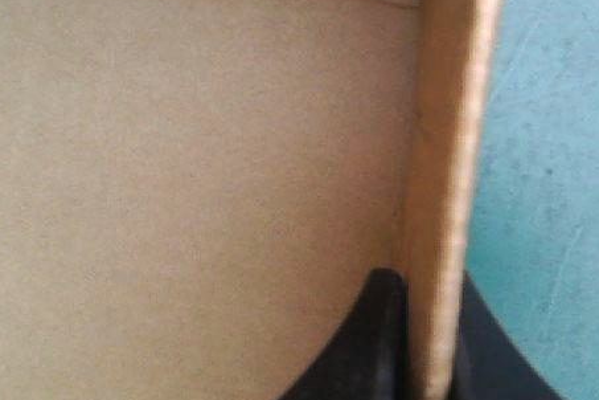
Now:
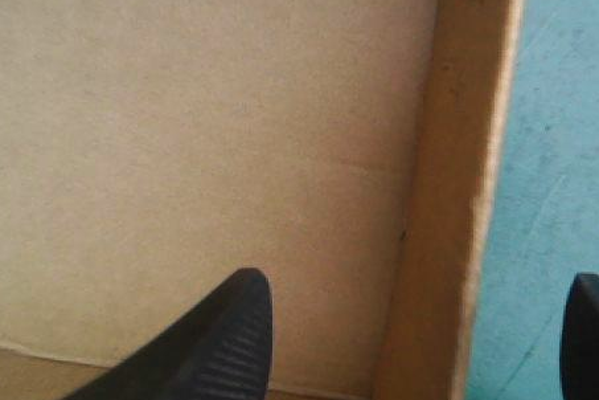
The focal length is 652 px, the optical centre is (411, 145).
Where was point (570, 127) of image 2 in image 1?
[578, 166]
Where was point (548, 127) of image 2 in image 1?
[549, 171]
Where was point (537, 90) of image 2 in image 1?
[528, 126]
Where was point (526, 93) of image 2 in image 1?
[515, 131]
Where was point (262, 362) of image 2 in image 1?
on the gripper
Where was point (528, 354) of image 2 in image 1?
out of view
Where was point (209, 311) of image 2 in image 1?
on the gripper
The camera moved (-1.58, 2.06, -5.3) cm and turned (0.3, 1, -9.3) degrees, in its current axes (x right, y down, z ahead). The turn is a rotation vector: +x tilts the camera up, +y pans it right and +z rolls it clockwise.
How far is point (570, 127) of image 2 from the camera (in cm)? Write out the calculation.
Same point in image 1: (578, 166)
Lens distortion: small
With the camera's turn undone = (578, 166) rotated by (-0.3, -1, 9.3) degrees = (560, 195)
Shift in y = 195 − 127 = 68 px
Pixels from centre = 195 − 145 = 50 px
Depth = (focal length × move down − pixels from centre × move ahead) / shift = (652 × 2.06 − 50 × (-5.3)) / 68 = (1343.12 − (-265)) / 68 = 1608.12 / 68 = 23.6 cm
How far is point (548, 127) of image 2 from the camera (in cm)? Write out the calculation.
Same point in image 1: (549, 171)
Lens distortion: small
With the camera's turn undone = (549, 171) rotated by (-0.3, -1, 9.3) degrees = (531, 195)
Shift in y = 195 − 127 = 68 px
Pixels from centre = 195 − 145 = 50 px
Depth = (focal length × move down − pixels from centre × move ahead) / shift = (652 × 2.06 − 50 × (-5.3)) / 68 = (1343.12 − (-265)) / 68 = 1608.12 / 68 = 23.6 cm
